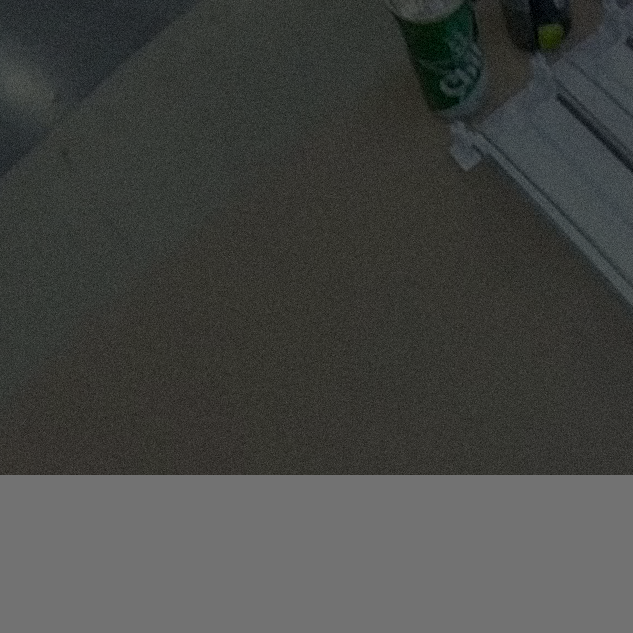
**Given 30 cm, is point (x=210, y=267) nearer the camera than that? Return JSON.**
{"value": false}

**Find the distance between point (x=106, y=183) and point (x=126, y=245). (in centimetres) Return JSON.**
{"value_cm": 17}

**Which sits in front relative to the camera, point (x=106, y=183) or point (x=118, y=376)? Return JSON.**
{"value": "point (x=118, y=376)"}

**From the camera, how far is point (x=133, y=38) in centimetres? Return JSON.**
{"value_cm": 193}

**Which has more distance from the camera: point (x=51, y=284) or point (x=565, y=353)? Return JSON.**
{"value": "point (x=51, y=284)"}

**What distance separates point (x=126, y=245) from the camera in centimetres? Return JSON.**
{"value_cm": 172}

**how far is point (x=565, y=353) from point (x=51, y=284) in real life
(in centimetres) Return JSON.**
{"value_cm": 146}

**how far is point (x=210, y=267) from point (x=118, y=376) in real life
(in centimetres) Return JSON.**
{"value_cm": 11}

